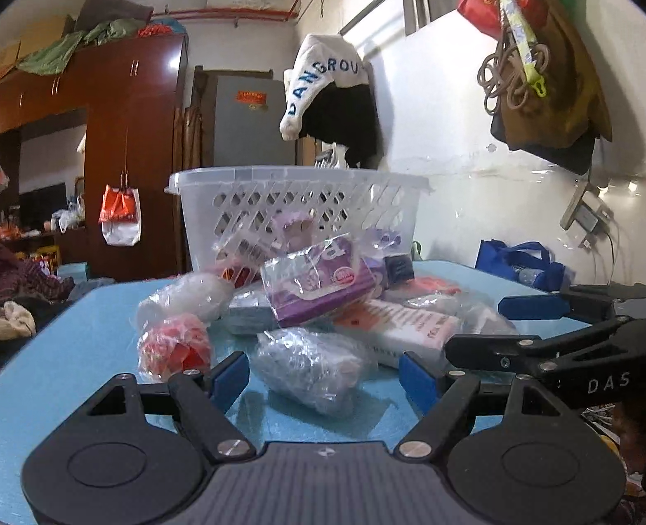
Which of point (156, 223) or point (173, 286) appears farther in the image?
point (156, 223)

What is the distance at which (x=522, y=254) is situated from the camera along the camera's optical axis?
2.287ft

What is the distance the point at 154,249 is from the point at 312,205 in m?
2.252

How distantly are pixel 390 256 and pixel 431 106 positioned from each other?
104.0cm

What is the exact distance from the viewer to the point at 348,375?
0.127 meters

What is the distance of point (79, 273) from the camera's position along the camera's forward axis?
180.3 centimetres

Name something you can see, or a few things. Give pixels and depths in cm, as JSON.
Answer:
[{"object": "blue table", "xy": [76, 336], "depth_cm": 20.0}, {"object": "purple packet", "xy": [319, 278], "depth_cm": 17.7}, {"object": "red-and-white packet", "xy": [175, 344], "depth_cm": 13.6}, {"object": "white lattice basket", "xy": [298, 208], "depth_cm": 28.7}]

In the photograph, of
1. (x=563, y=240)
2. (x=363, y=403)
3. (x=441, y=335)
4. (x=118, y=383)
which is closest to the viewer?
(x=118, y=383)

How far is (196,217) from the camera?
268 mm

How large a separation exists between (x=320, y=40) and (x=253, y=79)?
1.514 metres

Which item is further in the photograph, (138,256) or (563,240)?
(138,256)

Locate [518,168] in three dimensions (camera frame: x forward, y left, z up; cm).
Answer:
(71.0, -54.7, 27.6)

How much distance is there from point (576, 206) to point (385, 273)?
1.981ft

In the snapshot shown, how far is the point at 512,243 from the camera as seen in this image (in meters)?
0.754

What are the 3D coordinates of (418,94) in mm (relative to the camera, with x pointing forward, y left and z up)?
(1080, -385, 692)

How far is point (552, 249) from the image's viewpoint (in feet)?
2.061

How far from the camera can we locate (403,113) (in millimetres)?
1198

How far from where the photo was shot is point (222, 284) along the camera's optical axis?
226 millimetres
